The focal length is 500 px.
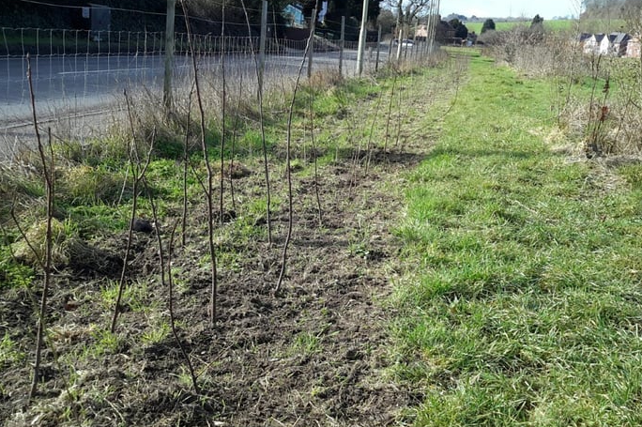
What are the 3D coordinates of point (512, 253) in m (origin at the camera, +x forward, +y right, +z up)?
(3.74, 1.42, -0.30)

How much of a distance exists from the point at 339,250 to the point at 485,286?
1086 mm

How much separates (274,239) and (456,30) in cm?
8397

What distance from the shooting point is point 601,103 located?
8256 mm

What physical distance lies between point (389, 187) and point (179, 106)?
2.95 meters

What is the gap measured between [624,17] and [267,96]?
5.64m

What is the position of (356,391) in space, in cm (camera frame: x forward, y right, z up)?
(230, 16, -82)

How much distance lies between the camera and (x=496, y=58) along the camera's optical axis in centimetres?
3600

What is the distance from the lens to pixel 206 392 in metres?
2.20

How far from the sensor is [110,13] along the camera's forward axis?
67.8 ft

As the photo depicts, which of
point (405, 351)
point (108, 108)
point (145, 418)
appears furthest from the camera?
point (108, 108)

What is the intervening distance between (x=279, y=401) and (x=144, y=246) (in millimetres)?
1888

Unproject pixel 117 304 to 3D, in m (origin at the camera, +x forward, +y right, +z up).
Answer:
(2.47, -1.00, -0.45)

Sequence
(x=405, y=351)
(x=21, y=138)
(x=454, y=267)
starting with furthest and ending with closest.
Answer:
(x=21, y=138)
(x=454, y=267)
(x=405, y=351)

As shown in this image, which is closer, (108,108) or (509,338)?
(509,338)

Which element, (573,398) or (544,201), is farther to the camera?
(544,201)

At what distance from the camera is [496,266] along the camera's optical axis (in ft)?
11.5

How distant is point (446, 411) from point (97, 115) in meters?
6.89

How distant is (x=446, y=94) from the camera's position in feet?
49.0

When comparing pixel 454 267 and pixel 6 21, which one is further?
pixel 6 21

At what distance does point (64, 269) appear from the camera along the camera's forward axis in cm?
314

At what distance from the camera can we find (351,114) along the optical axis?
9101 millimetres

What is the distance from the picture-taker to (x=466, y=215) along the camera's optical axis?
4.58 m
